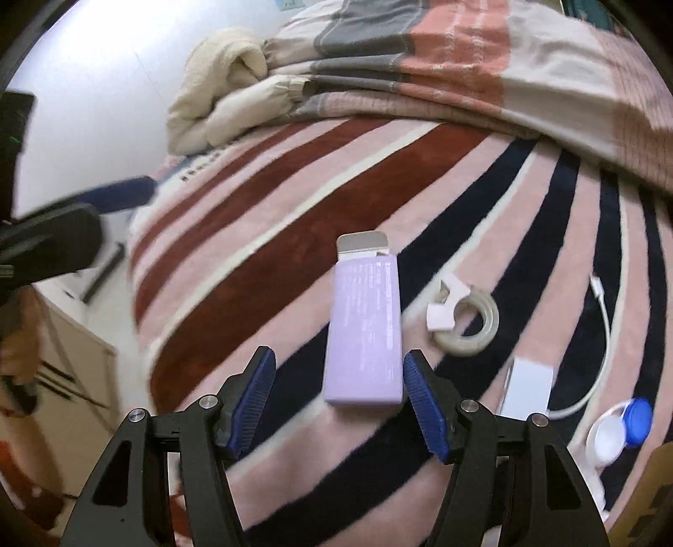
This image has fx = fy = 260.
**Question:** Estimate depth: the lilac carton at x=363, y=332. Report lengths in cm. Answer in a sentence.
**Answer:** Judging by eye, the lilac carton at x=363, y=332 is 12.6 cm from the camera.

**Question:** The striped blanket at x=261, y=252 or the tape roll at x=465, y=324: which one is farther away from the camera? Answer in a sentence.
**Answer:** Of the striped blanket at x=261, y=252 and the tape roll at x=465, y=324, the camera is farther from the striped blanket.

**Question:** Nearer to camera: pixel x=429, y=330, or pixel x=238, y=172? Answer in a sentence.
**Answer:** Comparing how far pixel x=429, y=330 and pixel x=238, y=172 are from the camera, the nearer is pixel x=429, y=330.

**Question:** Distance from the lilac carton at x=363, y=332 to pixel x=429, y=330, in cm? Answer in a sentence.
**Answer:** Taking depth into account, pixel x=429, y=330 and the lilac carton at x=363, y=332 are 3.8 cm apart.

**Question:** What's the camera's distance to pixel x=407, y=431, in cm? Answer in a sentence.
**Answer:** Pixel x=407, y=431 appears at a camera distance of 11.6 cm.

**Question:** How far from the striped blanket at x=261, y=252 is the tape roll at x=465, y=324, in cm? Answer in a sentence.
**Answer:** The estimated distance from the striped blanket at x=261, y=252 to the tape roll at x=465, y=324 is 17.4 cm.

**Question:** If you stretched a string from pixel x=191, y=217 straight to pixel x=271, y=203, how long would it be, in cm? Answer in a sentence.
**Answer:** The vector from pixel x=191, y=217 to pixel x=271, y=203 has a length of 14.5 cm.

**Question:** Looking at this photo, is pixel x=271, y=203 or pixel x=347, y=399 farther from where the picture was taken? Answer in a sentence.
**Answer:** Of pixel x=271, y=203 and pixel x=347, y=399, the camera is farther from pixel x=271, y=203.

